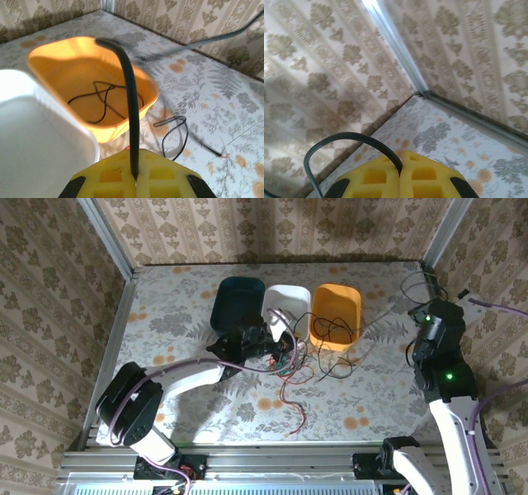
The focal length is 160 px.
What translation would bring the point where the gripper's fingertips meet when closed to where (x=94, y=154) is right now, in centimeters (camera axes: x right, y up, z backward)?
(-5.1, -3.6, -10.8)

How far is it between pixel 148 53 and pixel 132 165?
1.511ft

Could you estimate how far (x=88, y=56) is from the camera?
0.401 meters

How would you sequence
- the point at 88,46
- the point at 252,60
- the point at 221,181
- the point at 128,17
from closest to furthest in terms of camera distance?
the point at 221,181
the point at 88,46
the point at 252,60
the point at 128,17

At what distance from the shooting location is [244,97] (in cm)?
42.2

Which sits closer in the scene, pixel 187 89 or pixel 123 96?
pixel 123 96

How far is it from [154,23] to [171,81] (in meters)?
0.321

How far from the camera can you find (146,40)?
0.537 m

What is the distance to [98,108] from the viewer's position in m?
0.321

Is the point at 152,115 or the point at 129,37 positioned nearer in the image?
the point at 152,115

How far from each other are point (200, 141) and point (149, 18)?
505mm

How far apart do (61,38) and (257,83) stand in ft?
1.957

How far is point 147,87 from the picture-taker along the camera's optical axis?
32.3cm

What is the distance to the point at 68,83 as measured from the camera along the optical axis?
13.80 inches

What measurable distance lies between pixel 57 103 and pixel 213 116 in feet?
1.044

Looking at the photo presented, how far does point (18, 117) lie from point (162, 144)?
259 millimetres

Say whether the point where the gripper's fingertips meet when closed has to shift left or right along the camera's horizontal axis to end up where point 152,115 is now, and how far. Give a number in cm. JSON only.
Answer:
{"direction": "right", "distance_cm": 3.8}

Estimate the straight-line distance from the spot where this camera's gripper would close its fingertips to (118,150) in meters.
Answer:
0.190

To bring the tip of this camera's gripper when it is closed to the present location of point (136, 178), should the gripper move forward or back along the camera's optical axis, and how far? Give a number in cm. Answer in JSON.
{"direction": "back", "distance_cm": 3.2}

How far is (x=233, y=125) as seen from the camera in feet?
1.151

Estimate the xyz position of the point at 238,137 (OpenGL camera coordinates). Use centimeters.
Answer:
(22.0, -7.9, -33.2)

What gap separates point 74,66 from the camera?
39.0 centimetres

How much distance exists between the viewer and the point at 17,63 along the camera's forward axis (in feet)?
1.224

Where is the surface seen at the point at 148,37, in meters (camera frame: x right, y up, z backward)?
(0.053, 0.213, -0.554)

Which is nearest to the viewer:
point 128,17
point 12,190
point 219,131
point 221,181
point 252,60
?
point 12,190

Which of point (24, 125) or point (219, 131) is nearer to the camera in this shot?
point (24, 125)

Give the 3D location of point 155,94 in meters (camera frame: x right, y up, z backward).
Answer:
(0.040, 0.008, -0.288)
